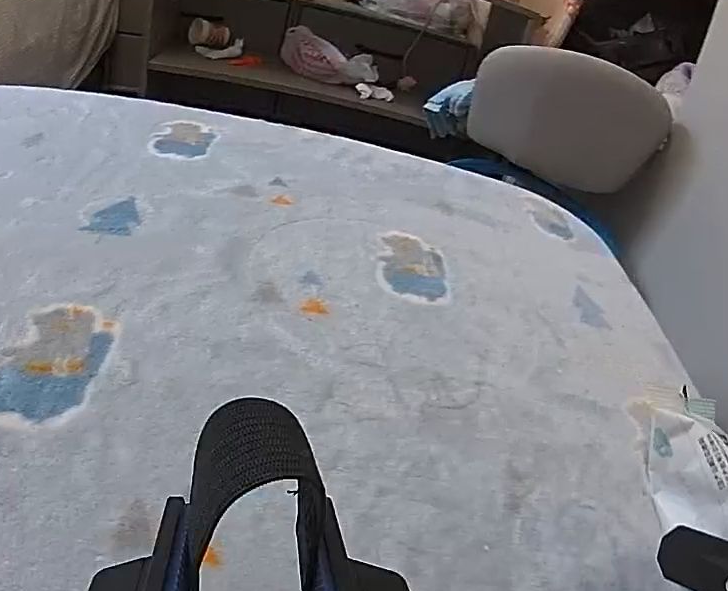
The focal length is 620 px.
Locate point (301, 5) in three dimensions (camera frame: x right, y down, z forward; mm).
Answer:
(-128, -743, 1446)

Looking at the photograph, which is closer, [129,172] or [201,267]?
[201,267]

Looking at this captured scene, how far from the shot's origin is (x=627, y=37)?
139.8cm

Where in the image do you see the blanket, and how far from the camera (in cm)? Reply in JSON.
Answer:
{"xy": [44, 299], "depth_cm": 28.8}

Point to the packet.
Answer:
(714,489)

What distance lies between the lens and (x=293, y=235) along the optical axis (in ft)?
1.347

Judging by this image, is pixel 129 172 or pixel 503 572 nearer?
pixel 503 572

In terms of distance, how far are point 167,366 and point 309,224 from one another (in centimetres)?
18.4

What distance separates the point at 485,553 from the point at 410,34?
1.489m

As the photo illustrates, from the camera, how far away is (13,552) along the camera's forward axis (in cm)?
17.5

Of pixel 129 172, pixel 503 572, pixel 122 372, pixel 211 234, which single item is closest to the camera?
pixel 503 572

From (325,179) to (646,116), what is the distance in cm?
68.3

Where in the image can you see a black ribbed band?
[256,469]

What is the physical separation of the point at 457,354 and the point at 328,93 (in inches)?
40.11

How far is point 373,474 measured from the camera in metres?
0.259

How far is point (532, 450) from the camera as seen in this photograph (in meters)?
0.304

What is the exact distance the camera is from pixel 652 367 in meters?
0.419

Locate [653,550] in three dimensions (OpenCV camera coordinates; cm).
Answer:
(15.3, 12.1, 27.0)

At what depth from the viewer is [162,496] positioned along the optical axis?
21.7cm

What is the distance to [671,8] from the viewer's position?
139.8cm
